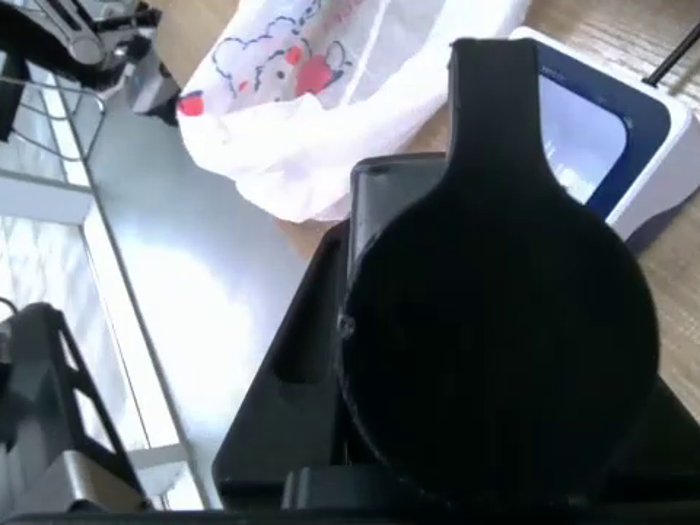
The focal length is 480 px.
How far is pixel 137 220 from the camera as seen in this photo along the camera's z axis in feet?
8.006

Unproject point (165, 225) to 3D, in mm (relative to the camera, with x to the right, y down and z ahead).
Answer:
(-822, -169, 2230)

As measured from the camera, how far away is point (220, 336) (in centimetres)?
180.2

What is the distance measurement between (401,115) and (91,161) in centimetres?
320.9

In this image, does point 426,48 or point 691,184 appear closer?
point 691,184

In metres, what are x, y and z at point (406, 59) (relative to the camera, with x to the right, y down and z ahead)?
(0.041, -0.146, 0.339)

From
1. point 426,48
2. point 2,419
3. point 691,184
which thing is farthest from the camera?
point 2,419

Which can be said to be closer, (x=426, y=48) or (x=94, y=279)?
(x=426, y=48)

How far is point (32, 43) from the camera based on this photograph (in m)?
2.487

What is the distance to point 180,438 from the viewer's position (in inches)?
74.53

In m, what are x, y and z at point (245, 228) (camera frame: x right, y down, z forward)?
(-0.374, -0.127, 1.792)

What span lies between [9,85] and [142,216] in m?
1.197

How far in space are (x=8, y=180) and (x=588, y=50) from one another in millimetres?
3161

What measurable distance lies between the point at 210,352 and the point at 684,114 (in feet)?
6.011

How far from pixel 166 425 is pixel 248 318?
0.636 meters

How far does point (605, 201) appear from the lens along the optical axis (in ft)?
0.571

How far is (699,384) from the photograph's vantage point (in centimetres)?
19.5

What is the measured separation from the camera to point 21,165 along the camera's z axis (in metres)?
3.149

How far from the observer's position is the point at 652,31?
22.5cm

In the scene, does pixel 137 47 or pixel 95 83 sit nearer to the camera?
pixel 137 47

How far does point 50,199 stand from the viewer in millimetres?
2862

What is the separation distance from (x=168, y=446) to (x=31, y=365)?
156.4cm

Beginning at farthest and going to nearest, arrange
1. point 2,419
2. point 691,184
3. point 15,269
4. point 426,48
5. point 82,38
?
point 15,269, point 82,38, point 2,419, point 426,48, point 691,184
